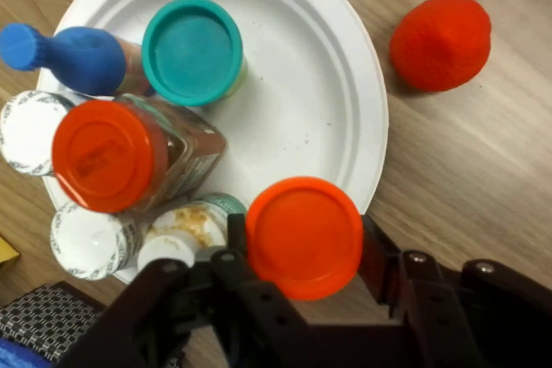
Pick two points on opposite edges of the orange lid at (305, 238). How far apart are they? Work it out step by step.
True size: about 5.1 cm
Endpoints: (305, 177), (305, 300)
Apparent size = 300 - 177 = 123 px
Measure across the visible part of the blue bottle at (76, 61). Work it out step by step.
True size: about 2.9 cm
Endpoints: (73, 89), (80, 27)
Apparent size = sqrt((80 - 73)^2 + (89 - 27)^2) = 62 px
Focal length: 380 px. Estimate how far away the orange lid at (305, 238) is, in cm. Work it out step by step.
Depth = focal length * true size / apparent size = 380 * 5.1 / 123 = 15.8 cm
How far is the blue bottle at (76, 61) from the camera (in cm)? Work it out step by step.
Depth = focal length * true size / apparent size = 380 * 2.9 / 62 = 17.8 cm
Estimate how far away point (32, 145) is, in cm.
17.5
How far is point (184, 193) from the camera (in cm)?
21.1
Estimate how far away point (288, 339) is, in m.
0.081
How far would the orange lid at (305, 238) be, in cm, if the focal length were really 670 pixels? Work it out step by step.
Depth = focal length * true size / apparent size = 670 * 5.1 / 123 = 27.8 cm
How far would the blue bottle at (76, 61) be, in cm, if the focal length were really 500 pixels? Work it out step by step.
Depth = focal length * true size / apparent size = 500 * 2.9 / 62 = 23.4 cm
